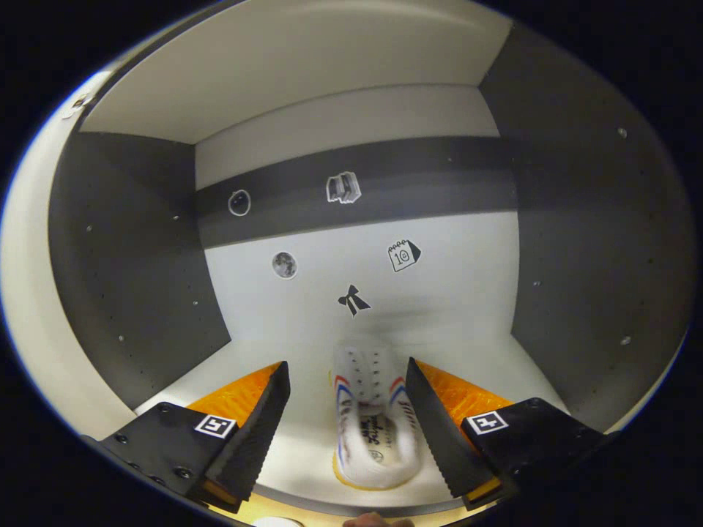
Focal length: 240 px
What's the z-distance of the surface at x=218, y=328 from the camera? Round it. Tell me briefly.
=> 14 inches or so.
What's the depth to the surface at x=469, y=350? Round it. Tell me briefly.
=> Roughly 11 inches from the viewpoint.
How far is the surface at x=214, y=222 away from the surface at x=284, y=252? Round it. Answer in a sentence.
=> The distance is about 6 inches.
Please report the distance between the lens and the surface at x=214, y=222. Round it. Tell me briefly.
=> 13 inches or so.
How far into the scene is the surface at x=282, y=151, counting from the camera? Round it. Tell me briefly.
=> Estimated at 11 inches.
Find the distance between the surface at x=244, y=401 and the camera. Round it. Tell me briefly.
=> Somewhere near 3 inches.
